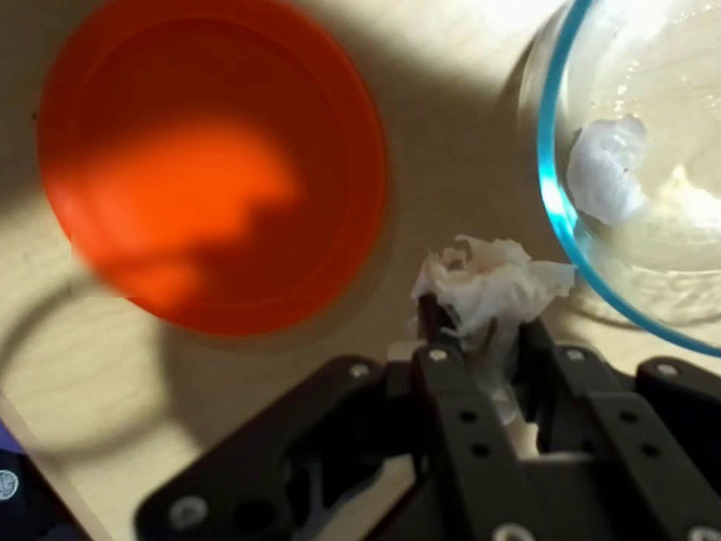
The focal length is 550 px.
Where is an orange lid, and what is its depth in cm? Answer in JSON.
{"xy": [212, 143], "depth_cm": 24.2}
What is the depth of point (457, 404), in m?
0.101
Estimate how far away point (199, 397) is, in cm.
29.4
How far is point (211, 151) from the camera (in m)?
0.243
